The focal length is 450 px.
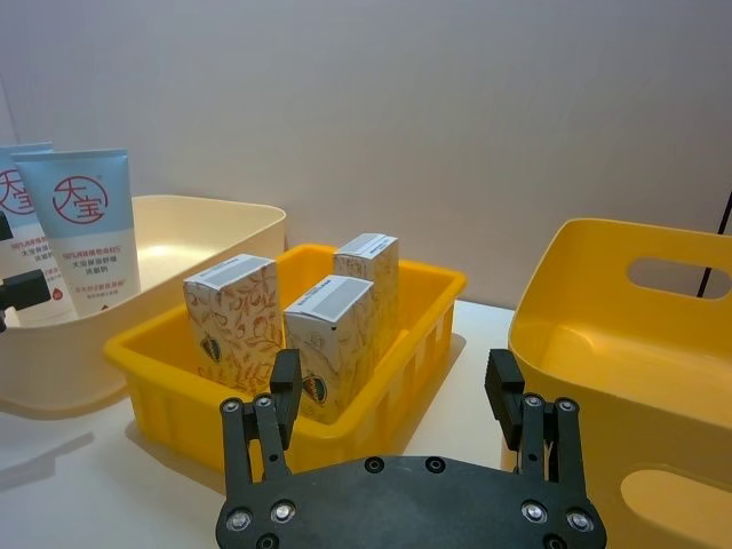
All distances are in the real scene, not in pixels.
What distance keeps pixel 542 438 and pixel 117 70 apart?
0.685 meters

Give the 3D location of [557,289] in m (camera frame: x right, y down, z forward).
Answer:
(0.178, 0.015, 0.420)

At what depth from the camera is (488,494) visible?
0.109m

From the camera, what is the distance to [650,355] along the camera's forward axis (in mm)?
416

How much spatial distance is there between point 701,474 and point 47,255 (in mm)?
480

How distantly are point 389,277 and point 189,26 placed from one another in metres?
0.404

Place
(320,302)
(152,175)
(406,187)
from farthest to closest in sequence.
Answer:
(152,175), (406,187), (320,302)

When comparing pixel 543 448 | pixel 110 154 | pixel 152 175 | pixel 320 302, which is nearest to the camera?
pixel 543 448

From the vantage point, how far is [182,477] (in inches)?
10.99

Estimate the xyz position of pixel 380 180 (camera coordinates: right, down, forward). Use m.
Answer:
(0.014, -0.107, 0.510)

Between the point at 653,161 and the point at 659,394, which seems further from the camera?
the point at 653,161

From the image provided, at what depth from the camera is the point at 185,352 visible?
33.9cm

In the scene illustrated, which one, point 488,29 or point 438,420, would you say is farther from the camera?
point 488,29

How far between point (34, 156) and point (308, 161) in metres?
0.273

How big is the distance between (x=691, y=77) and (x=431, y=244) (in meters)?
0.276

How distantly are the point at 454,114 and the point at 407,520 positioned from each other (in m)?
0.419

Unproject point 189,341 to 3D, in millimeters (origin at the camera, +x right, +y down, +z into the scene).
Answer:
(-135, 51, 339)

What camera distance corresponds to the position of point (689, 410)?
0.352 meters

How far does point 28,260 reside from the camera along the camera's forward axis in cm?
38.6

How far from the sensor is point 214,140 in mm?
579

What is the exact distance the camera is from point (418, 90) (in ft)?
1.503

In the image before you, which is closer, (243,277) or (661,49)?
(243,277)

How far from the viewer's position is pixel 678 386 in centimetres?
37.7
